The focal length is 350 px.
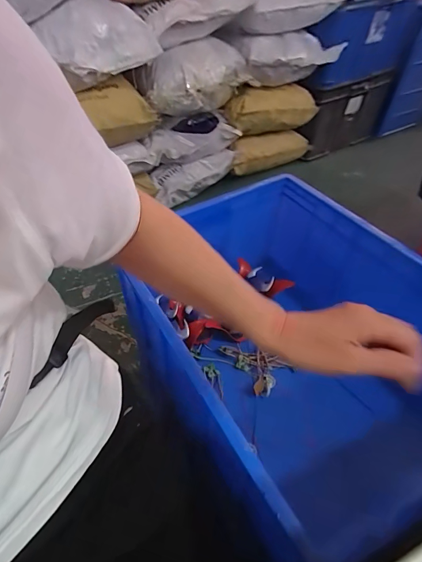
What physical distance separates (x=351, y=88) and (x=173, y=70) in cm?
91.1

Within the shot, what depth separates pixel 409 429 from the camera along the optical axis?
598 mm

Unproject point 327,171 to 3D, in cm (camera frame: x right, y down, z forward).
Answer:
(55.5, -54.2, 185.1)

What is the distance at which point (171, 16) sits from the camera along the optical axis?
1.18m

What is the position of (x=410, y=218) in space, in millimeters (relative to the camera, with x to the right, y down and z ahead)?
(787, -248, 1563)

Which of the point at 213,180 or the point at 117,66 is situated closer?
the point at 117,66

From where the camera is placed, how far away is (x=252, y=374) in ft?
2.23

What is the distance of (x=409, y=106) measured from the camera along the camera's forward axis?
1.97 meters

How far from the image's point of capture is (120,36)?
1084 millimetres

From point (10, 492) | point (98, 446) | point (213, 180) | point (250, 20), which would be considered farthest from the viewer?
point (213, 180)

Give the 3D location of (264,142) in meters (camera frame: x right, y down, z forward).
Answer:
(0.238, -0.660, 1.737)

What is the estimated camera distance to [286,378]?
0.70m

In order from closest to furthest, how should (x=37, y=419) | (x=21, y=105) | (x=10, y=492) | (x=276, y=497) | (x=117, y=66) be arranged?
(x=21, y=105), (x=10, y=492), (x=37, y=419), (x=276, y=497), (x=117, y=66)

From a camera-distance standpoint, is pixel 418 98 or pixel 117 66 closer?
pixel 117 66

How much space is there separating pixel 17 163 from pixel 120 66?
1198 millimetres

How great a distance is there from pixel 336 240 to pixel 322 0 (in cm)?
123.2

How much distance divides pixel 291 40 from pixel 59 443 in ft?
5.69

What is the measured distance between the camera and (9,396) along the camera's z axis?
22.7 centimetres

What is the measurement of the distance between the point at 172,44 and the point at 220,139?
1.377 feet

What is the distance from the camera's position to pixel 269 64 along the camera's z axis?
137.1cm

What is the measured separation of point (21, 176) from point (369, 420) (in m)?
0.66

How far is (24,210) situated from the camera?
0.517 feet

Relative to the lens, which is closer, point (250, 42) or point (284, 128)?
point (250, 42)
